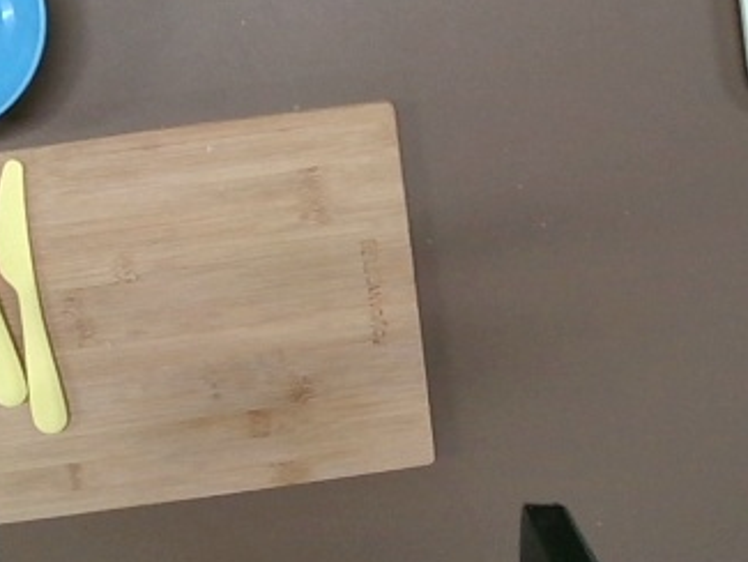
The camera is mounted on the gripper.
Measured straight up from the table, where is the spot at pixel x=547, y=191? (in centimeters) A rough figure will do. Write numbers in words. zero centimetres
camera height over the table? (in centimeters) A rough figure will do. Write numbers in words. fifty-six centimetres
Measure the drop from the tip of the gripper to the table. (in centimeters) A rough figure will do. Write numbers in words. forty-one centimetres
